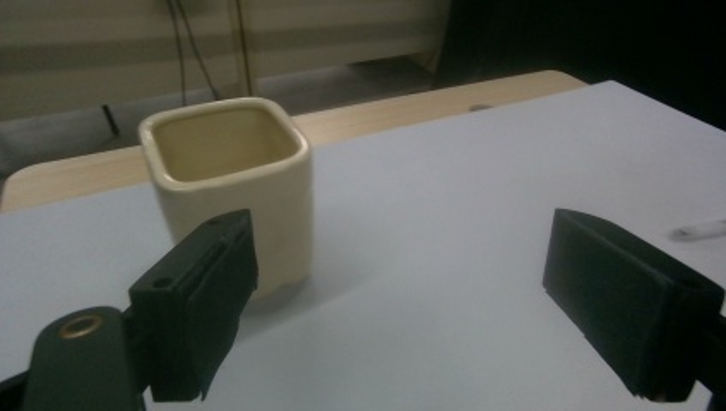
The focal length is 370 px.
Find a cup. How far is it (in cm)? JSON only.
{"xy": [228, 156], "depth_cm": 25.2}
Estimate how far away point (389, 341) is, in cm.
23.8
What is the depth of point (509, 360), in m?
0.235
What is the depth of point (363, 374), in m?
0.221
